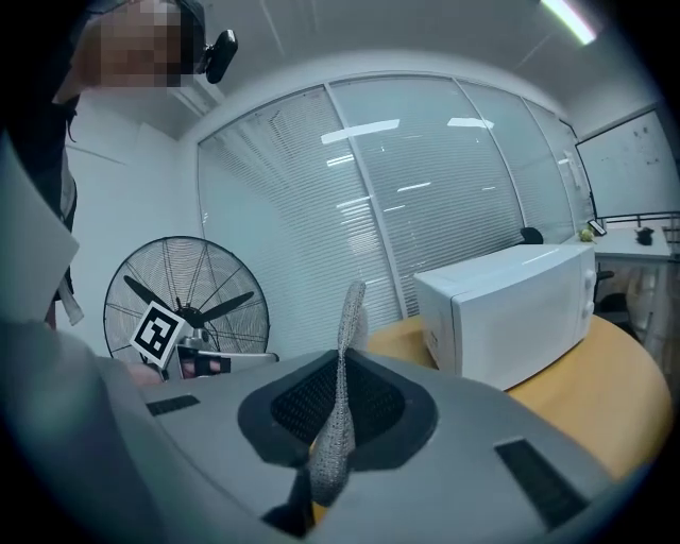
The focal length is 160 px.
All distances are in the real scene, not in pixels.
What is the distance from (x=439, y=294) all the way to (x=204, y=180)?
1.476 meters

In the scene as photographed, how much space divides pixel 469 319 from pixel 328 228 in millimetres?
746

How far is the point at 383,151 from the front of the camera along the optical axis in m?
0.767

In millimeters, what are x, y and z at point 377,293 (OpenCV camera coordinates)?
(193, 119, 843)

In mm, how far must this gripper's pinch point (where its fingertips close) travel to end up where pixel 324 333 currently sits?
832

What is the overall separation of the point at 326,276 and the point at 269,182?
2.146 ft

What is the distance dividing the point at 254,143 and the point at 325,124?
0.479m

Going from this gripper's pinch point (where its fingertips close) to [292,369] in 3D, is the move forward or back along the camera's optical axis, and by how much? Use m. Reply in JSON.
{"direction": "back", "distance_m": 0.031}

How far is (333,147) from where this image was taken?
2.580ft

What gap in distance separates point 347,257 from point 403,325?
0.434 m

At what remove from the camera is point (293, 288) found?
0.871m

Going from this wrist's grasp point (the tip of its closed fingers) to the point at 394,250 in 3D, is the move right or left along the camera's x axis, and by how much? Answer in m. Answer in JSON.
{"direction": "right", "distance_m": 0.282}

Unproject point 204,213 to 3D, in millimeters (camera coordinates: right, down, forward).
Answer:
(-935, -401, 861)

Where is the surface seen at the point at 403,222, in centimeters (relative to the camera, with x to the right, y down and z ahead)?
(32.3, -25.9, 79.4)

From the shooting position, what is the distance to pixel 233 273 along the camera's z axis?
0.647 m

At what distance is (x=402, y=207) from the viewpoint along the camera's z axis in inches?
31.00

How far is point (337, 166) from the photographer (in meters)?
0.796

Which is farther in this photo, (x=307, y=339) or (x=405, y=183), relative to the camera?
(x=307, y=339)

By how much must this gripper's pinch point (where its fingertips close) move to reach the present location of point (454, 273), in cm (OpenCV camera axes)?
(27.7, -4.9, 23.4)

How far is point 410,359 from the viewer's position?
0.448 meters

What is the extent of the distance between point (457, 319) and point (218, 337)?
2.945 ft

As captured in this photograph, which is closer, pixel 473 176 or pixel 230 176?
pixel 473 176

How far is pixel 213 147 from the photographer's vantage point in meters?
0.828

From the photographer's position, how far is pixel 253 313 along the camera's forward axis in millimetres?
674
